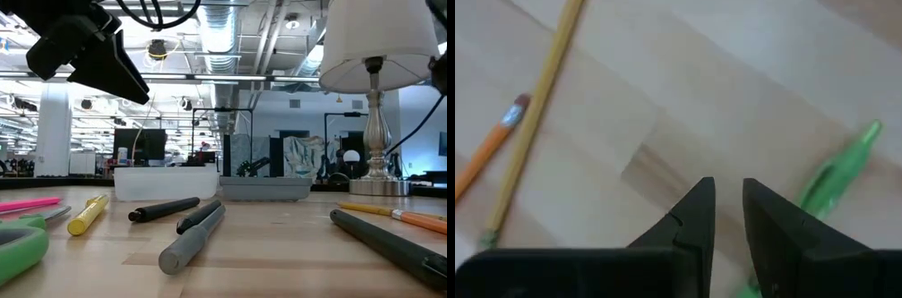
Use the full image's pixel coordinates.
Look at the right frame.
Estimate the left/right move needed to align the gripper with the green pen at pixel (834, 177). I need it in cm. 5.2 to the right
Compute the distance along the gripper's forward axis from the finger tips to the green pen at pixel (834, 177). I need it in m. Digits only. 0.026
